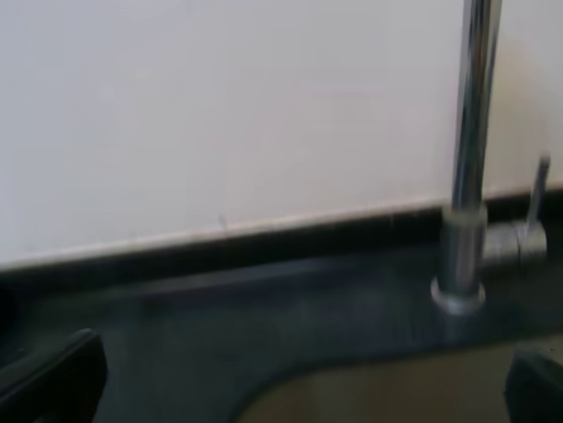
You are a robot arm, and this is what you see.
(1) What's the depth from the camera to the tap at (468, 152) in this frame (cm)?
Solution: Approx. 30.5 cm.
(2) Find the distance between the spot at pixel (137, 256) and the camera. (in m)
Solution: Approx. 0.453 m.
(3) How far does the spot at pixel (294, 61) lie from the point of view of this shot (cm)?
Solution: Approx. 37.2 cm.
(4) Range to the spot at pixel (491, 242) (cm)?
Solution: Approx. 34.5 cm.
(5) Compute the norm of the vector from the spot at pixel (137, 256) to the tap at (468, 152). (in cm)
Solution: Approx. 34.3 cm.
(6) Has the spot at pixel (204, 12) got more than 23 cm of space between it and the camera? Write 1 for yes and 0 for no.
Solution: 1
